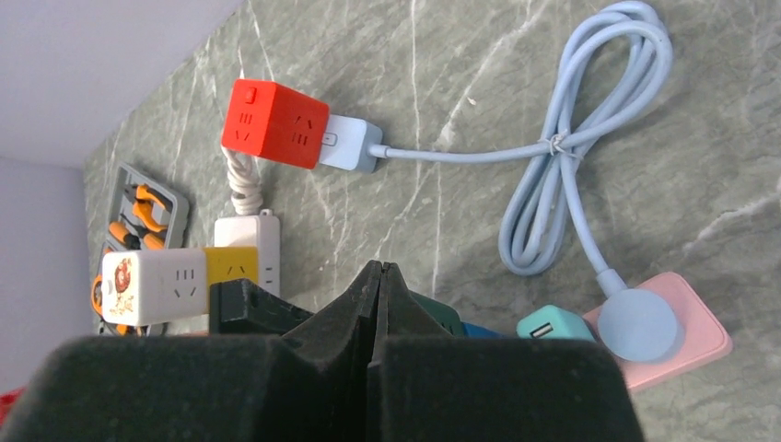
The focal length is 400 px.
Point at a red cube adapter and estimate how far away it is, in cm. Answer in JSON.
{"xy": [274, 119], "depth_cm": 31.2}
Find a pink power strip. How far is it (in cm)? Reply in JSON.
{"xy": [706, 347], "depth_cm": 18.7}
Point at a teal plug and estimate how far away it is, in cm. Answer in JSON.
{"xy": [554, 322], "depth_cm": 19.7}
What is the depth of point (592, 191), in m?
0.255
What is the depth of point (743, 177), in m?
0.213
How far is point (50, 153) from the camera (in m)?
0.708
